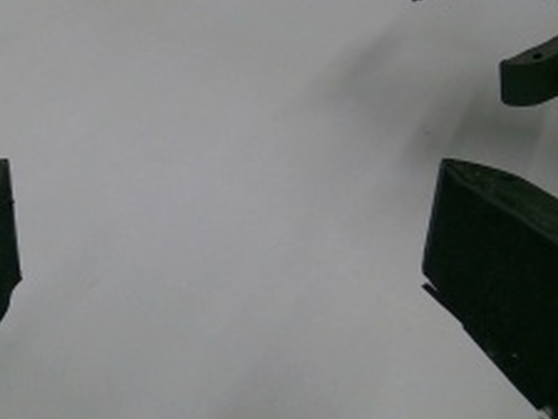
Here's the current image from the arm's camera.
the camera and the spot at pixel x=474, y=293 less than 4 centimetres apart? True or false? false
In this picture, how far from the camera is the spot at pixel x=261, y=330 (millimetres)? 208 millimetres
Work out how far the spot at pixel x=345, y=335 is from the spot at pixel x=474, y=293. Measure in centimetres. 12.4 centimetres
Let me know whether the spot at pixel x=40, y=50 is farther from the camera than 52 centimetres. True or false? false
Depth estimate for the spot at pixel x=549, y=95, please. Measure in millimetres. 223 millimetres
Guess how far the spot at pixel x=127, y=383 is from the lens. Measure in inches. 7.1 inches
